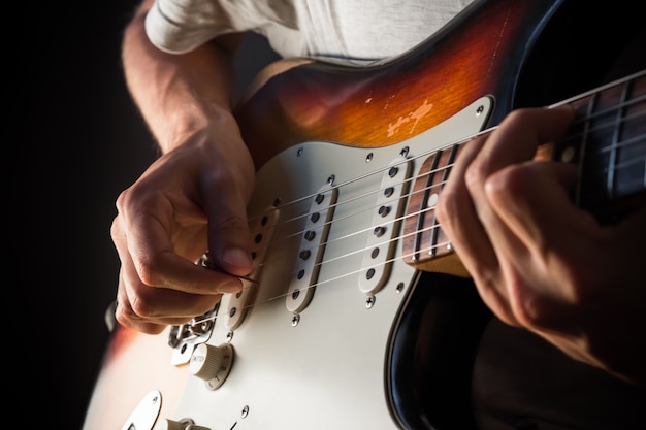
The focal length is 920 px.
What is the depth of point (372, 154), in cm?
51.0
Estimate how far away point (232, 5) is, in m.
0.676
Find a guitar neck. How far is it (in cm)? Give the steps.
Pixel: (581, 145)
Opposite edges: (404, 236), (645, 127)
Apparent span = √((645 − 404)² + (236 − 127)²) = 265 px
Actual span ≈ 10.8 cm
Depth = focal length × actual span / apparent span = 920 × 10.8 / 265 = 37.5 cm
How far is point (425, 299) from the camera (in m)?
0.443
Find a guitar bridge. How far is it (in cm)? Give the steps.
Pixel: (191, 335)
Opposite edges: (170, 363), (219, 303)
Apparent span = √((219 − 170)² + (363 − 303)²) = 77 px
Actual span ≈ 4.8 cm
Depth = focal length × actual span / apparent span = 920 × 4.8 / 77 = 57.4 cm
